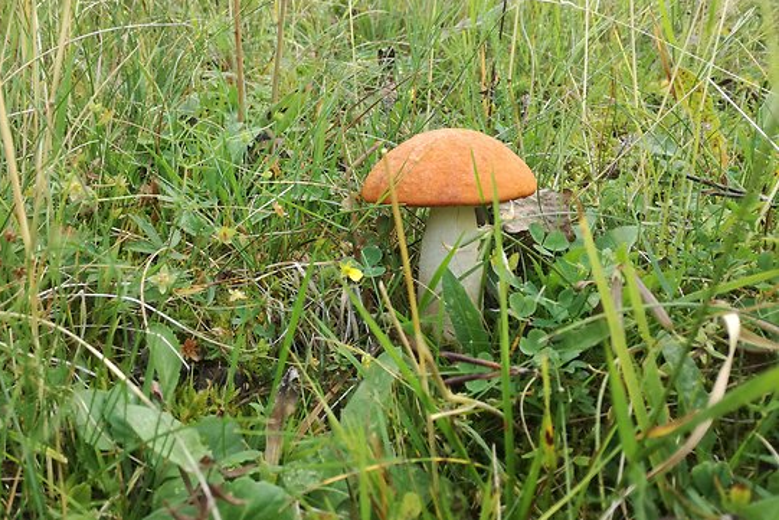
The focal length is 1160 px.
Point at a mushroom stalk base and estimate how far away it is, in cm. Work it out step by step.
Location: (460, 262)
Opposite edges: (441, 332), (455, 206)
Apparent span = √((455 - 441)² + (332 - 206)²) = 127 px
True span ≈ 7.1 cm
Distance from the camera = focal length × true span / apparent span = 1160 × 7.1 / 127 = 64.9 cm
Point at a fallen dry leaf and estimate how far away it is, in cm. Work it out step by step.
Location: (539, 212)
Opposite edges: (500, 215), (572, 211)
Apparent span = √((572 - 500)² + (215 - 211)²) = 72 px
True span ≈ 4.1 cm
Distance from the camera = focal length × true span / apparent span = 1160 × 4.1 / 72 = 66.1 cm
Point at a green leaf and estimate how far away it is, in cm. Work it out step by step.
Location: (166, 437)
Opposite edges: (120, 406), (200, 458)
Apparent span = √((200 - 120)² + (458 - 406)²) = 95 px
True span ≈ 4.1 cm
Distance from the camera = focal length × true span / apparent span = 1160 × 4.1 / 95 = 50.1 cm
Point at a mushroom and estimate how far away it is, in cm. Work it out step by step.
Location: (449, 195)
Opposite edges: (447, 327), (452, 130)
Apparent span = √((452 - 447)² + (327 - 130)²) = 197 px
True span ≈ 10.4 cm
Distance from the camera = focal length × true span / apparent span = 1160 × 10.4 / 197 = 61.2 cm
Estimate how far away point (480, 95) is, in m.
0.81
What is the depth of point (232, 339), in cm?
59.9
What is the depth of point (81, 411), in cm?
50.9
